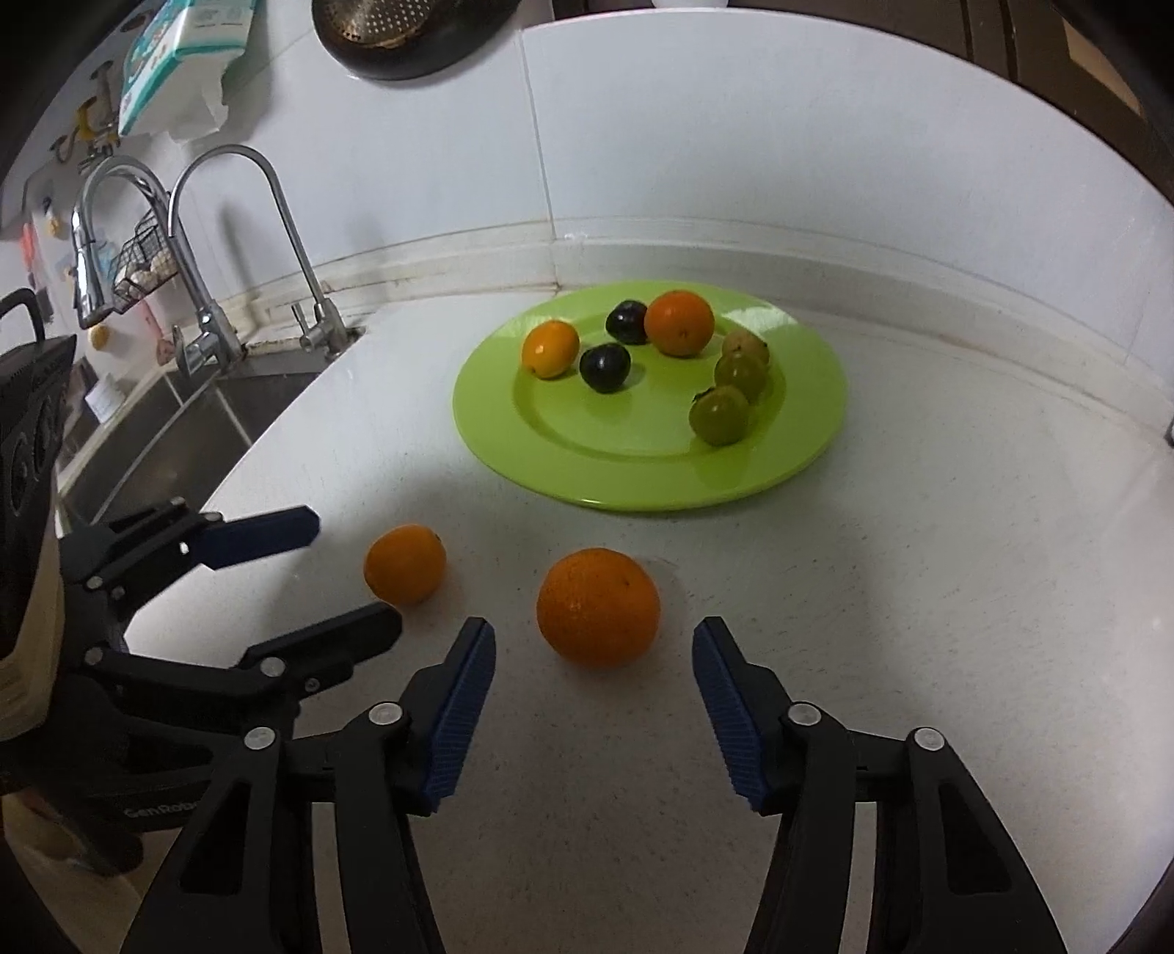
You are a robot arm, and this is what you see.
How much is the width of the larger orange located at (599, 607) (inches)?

The larger orange located at (599, 607): about 1.6 in.

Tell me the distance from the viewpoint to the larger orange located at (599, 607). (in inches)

Roughly 5.2 in from the viewpoint.

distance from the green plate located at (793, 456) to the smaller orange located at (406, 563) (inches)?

~6.5 in

